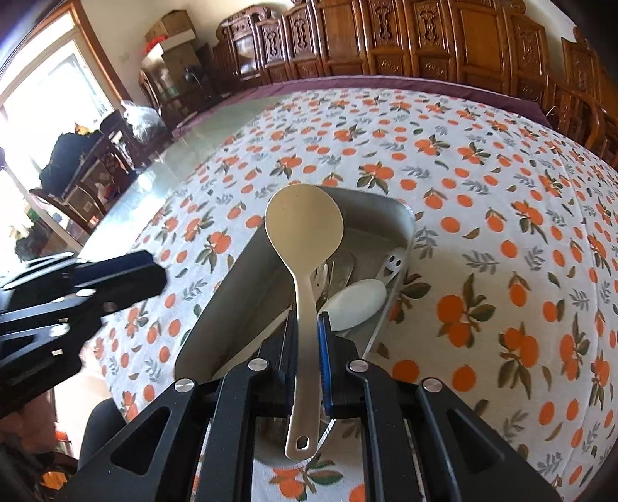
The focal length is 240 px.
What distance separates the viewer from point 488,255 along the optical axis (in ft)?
0.597

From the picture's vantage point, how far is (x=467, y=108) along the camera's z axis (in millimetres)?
340

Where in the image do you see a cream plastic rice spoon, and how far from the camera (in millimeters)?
[306,246], 154 millimeters

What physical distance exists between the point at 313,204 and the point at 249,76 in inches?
67.24

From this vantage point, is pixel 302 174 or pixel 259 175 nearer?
pixel 302 174

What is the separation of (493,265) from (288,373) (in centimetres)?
20.9

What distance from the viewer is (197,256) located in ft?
0.943

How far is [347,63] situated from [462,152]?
109.1cm

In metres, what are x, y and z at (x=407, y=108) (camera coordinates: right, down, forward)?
(0.199, -0.302, 0.373)

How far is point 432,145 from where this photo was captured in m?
0.288

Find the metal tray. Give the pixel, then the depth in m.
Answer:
[216,308], 0.179 m

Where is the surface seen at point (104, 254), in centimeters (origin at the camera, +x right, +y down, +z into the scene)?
(-47.9, -1.5, 40.7)

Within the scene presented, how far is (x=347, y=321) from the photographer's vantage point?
17.2cm

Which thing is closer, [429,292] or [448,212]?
[429,292]

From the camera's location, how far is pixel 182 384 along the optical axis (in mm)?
65

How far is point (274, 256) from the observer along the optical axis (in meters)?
0.226

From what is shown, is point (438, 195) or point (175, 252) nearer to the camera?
point (438, 195)

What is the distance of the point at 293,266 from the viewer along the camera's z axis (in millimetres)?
147

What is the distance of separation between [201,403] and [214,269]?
0.219m
